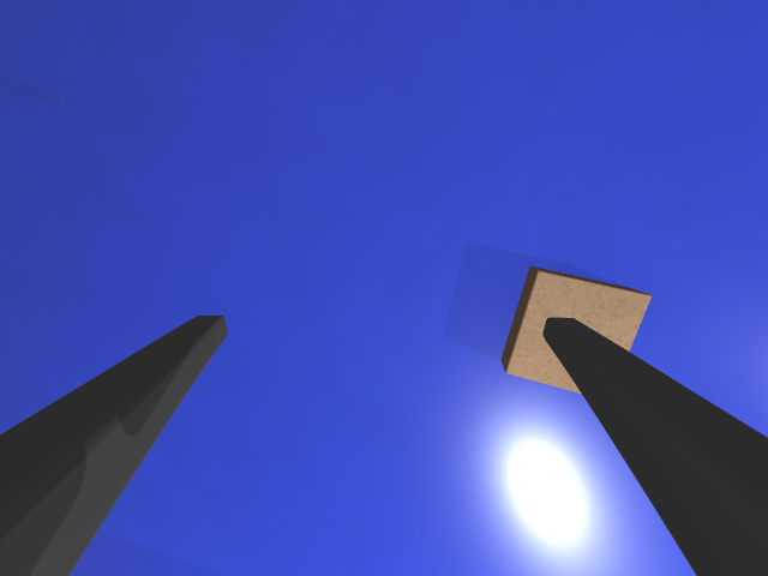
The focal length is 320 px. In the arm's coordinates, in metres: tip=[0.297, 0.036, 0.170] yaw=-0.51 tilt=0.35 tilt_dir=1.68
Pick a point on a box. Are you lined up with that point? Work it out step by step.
Box: pixel (567, 301)
Where the gripper would land: (430, 260)
Gap right in the picture ≈ 0.105 m
Gap up in the picture ≈ -0.025 m
Picture right, in the arm's axes = (cos(yaw), sin(yaw)) = (cos(-0.51), sin(-0.51)) = (0.873, -0.488)
Picture up, in the arm's axes = (-sin(yaw), cos(yaw)) = (0.488, 0.873)
Move = gap right × picture right + gap up × picture up = 0.105 × (0.873, -0.488) + (-0.025) × (0.488, 0.873) = (0.079, -0.073) m
New position = tip + move = (0.297, 0.036) + (0.079, -0.073) = (0.376, -0.037) m
Length of the move = √(0.079² + (-0.073)²) = 0.108 m
Lined up (within 0.02 m)? 0.108 ≥ 0.02, so no
